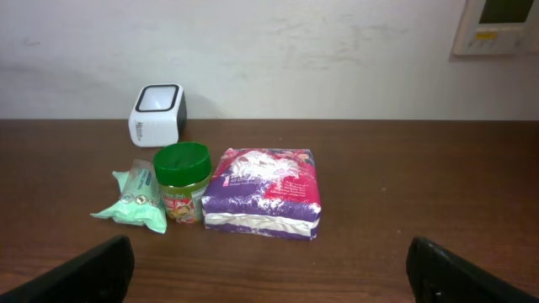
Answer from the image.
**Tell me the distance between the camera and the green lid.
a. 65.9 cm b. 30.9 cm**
b

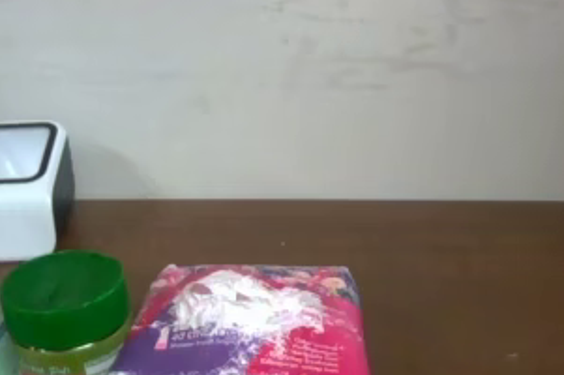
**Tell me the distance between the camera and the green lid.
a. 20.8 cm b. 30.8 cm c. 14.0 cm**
b

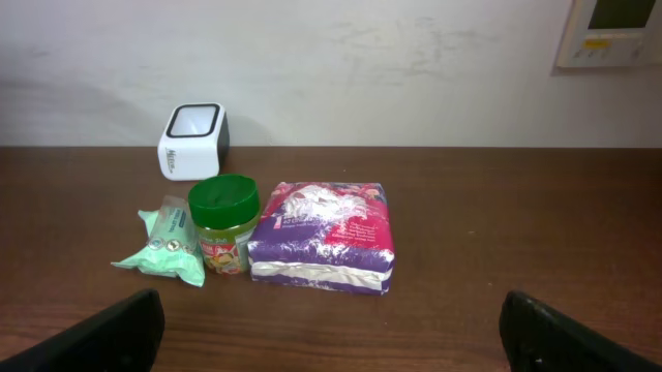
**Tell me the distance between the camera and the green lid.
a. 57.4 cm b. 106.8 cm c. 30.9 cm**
c

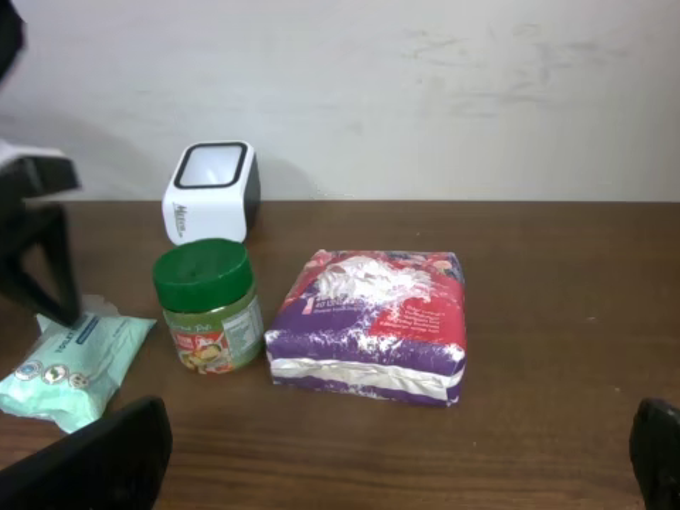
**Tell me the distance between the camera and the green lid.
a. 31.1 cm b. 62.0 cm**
a

